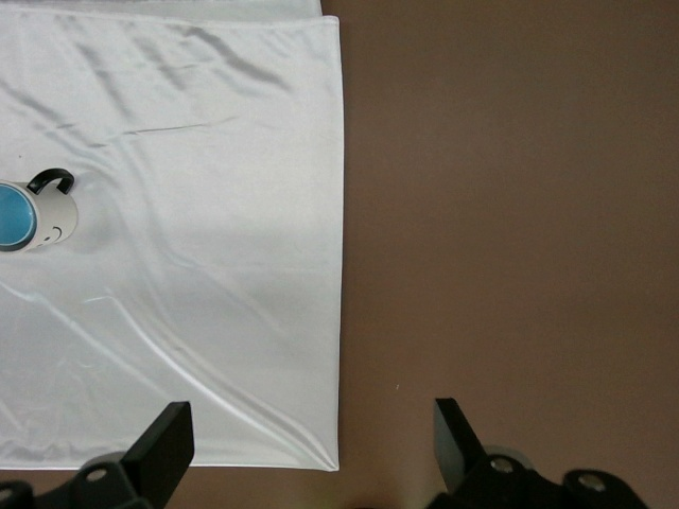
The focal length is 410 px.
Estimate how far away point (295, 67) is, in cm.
55.3
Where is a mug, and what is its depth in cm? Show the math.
Position in the image: (59, 221)
Endpoints: (32, 179), (40, 245)
Size in the image = √((40 - 32)² + (245 - 179)²) = 66 px
Physical size ≈ 8.4 cm
Distance = focal length × physical size / size in the image = 410 × 8.4 / 66 = 52.2 cm
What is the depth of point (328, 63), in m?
0.552
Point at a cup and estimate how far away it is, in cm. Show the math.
Position in the image: (13, 214)
Endpoints: (33, 178), (40, 245)
Size in the image = √((40 - 33)² + (245 - 178)²) = 67 px
Physical size ≈ 8.5 cm
Distance = focal length × physical size / size in the image = 410 × 8.5 / 67 = 52.0 cm
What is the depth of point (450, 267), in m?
0.607
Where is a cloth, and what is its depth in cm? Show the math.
Position in the image: (212, 160)
Endpoints: (35, 237), (341, 239)
Size in the image = √((341 - 35)² + (239 - 237)²) = 306 px
Physical size ≈ 40.1 cm
Distance = focal length × physical size / size in the image = 410 × 40.1 / 306 = 53.7 cm
